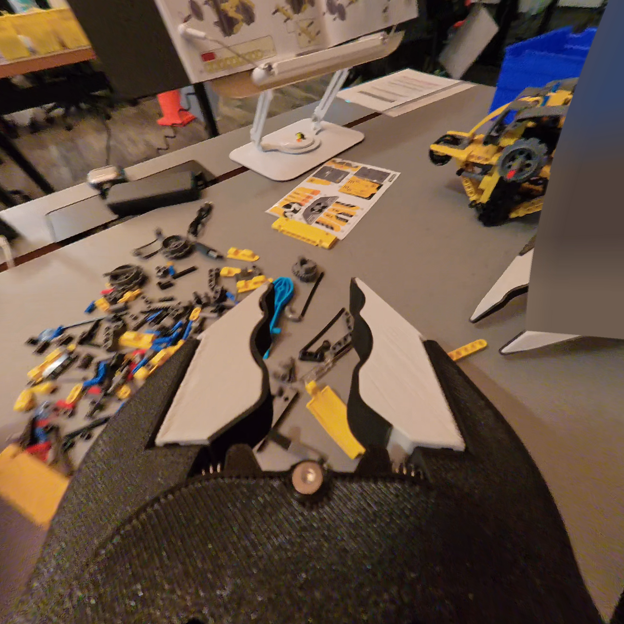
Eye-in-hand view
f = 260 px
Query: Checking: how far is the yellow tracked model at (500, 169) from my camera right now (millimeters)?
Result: about 268 mm
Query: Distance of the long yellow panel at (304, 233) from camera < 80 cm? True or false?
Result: true
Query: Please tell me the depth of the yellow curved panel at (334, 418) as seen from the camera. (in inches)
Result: about 8 in
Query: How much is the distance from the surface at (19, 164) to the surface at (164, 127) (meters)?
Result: about 1.65 m
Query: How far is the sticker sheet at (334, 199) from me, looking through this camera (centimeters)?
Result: about 39 cm
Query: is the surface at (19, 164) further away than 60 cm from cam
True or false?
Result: true
